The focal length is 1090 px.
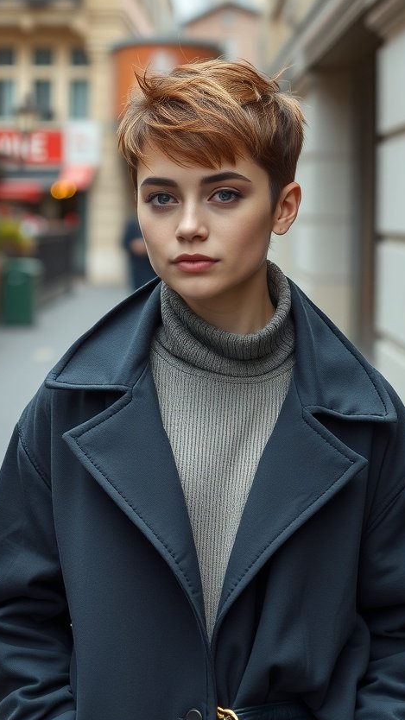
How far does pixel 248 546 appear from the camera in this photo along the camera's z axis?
62.8 inches

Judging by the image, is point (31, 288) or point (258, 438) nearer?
point (258, 438)

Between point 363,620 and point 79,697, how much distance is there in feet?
1.54

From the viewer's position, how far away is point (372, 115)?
12.1 metres

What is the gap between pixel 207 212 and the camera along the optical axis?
159 cm

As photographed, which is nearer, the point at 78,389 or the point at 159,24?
the point at 78,389

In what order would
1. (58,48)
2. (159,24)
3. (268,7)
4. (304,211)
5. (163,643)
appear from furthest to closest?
(159,24) > (58,48) > (268,7) > (304,211) > (163,643)

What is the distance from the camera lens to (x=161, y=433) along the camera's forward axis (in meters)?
1.66

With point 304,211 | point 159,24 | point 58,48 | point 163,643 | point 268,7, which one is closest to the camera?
point 163,643

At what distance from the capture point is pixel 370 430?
1.70 m

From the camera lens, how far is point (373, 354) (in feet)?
38.9

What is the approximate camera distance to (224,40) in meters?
65.2

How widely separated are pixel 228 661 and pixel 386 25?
5.85 m

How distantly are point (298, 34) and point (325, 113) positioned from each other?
115cm

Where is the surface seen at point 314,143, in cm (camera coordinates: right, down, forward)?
(120, -231, 1166)

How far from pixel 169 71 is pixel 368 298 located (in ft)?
35.1

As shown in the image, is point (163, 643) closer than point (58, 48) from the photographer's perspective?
Yes

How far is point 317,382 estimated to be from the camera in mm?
1704

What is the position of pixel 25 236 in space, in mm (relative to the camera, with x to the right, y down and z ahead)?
(-2986, -2076, 18455)

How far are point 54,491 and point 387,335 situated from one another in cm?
544

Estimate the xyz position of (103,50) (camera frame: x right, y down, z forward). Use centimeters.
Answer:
(-281, -875, 3080)

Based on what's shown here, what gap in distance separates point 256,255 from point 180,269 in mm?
116

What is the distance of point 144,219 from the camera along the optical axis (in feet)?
5.35
